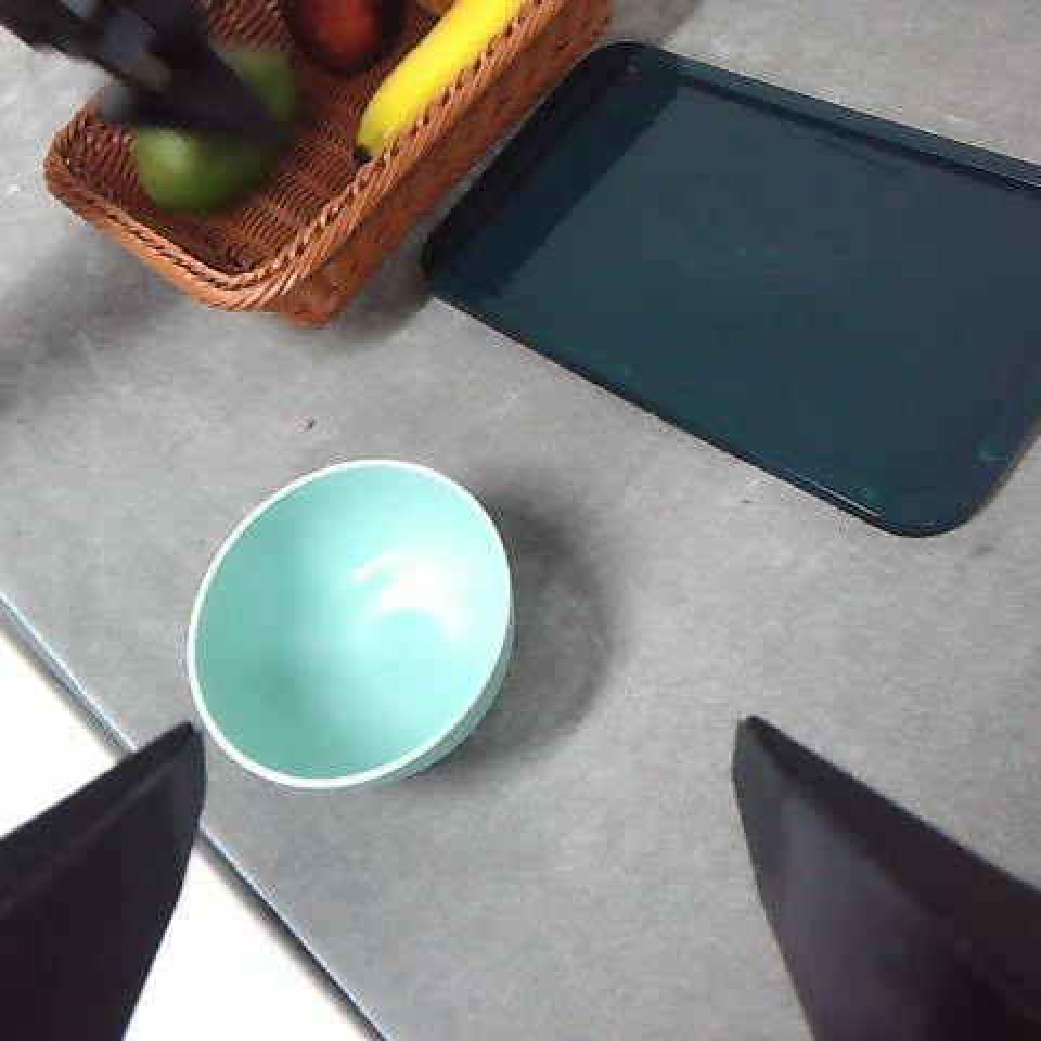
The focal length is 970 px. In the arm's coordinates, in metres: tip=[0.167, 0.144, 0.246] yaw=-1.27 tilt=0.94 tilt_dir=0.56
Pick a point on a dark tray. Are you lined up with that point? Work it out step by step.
Dark tray: pixel (788, 274)
Spot straight below the gripper: (704, 958)
Gap right in the image ≈ 0.064 m
Gap up in the image ≈ 0.254 m
Image right, in the arm's axes = (cos(yaw), sin(yaw)) = (cos(-1.27), sin(-1.27)) = (0.296, -0.955)
Image up, in the arm's axes = (-sin(yaw), cos(yaw)) = (0.955, 0.296)
Move = gap right · image right + gap up · image up = 0.064 · (0.296, -0.955) + 0.254 · (0.955, 0.296) = (0.262, 0.014) m
New position = tip + move = (0.167, 0.144) + (0.262, 0.014) = (0.429, 0.158) m
Distance to move = √(0.262² + 0.014²) = 0.262 m
Lined up (within 0.02 m)? 0.262 ≥ 0.02, so no
